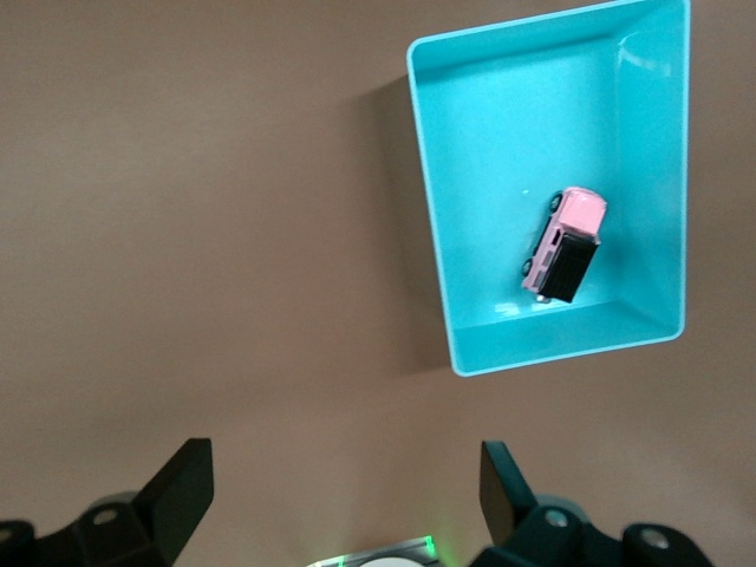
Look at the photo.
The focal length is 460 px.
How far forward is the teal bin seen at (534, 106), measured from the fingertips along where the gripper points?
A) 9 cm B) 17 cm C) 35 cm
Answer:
C
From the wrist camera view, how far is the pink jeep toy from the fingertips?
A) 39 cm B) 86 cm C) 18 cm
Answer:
A
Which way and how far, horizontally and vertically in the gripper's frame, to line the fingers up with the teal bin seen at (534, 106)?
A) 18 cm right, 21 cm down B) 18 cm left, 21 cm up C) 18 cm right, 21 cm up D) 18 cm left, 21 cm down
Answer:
C
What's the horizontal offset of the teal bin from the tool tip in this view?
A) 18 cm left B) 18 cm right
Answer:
B
